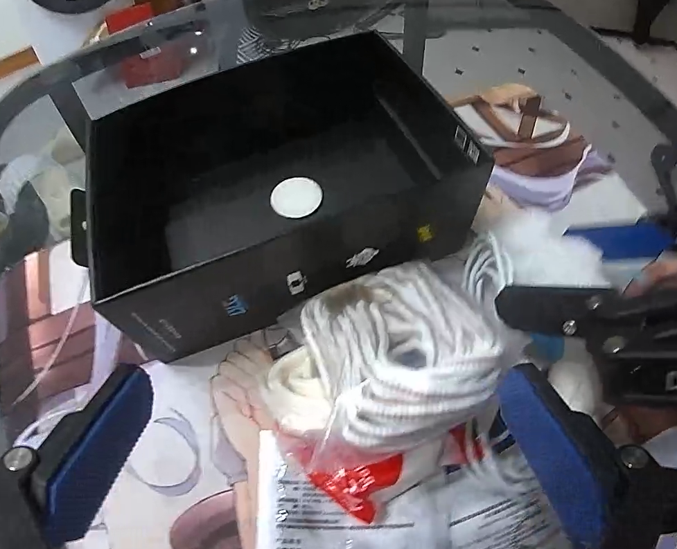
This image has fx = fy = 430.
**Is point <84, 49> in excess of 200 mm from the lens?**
yes

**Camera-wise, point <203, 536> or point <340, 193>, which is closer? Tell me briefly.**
Point <203, 536> is nearer the lens.

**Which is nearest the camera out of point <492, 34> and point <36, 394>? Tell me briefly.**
It looks like point <36, 394> is nearer.

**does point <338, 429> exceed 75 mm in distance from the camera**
yes

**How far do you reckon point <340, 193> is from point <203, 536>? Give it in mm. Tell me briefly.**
Roughly 200 mm in a straight line.

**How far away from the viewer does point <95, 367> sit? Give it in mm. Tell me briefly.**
Looks like 203 mm.

